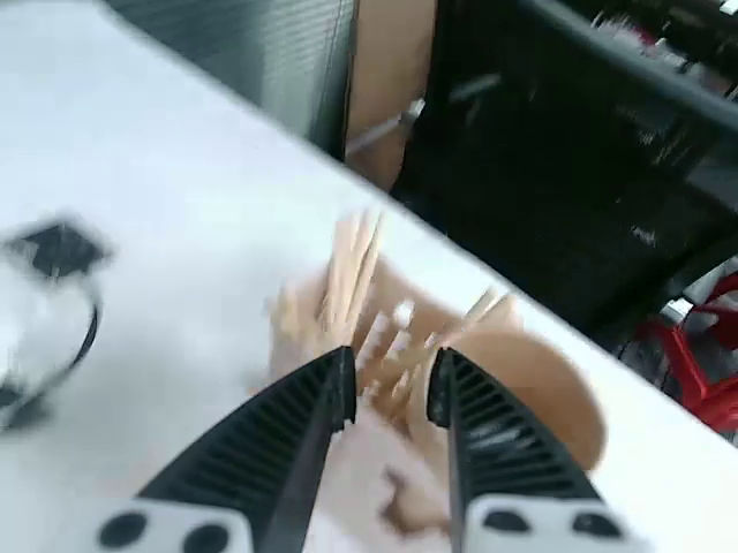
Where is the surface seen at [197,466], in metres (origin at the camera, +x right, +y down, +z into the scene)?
(-0.031, 0.032, 0.089)

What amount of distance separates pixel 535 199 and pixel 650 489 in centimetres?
39.9

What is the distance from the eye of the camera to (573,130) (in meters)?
0.61

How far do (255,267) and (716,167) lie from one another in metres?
0.47

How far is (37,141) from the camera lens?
42.9 centimetres

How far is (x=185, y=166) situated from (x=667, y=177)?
0.50 meters

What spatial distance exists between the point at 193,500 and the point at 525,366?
0.622 ft

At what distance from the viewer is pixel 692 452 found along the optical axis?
1.390ft

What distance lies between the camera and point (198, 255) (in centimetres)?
40.6

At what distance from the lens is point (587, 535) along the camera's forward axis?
0.07m

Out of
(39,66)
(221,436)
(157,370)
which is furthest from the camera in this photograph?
(39,66)

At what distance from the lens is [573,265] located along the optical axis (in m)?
0.71

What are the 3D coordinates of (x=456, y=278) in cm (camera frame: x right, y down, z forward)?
(6.8, 0.1, 45.9)

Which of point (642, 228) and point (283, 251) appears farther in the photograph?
point (642, 228)

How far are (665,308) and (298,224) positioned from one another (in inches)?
19.52

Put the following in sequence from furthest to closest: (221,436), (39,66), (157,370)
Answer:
(39,66)
(157,370)
(221,436)

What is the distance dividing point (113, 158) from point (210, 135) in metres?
0.09

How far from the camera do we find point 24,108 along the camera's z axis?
0.45 meters

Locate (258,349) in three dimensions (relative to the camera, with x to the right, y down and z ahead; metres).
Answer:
(-0.087, 0.053, 0.376)

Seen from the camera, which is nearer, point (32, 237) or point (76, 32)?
point (32, 237)

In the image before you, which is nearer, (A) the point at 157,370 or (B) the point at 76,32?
(A) the point at 157,370

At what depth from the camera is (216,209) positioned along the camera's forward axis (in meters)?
0.44

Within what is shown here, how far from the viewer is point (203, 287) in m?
0.39
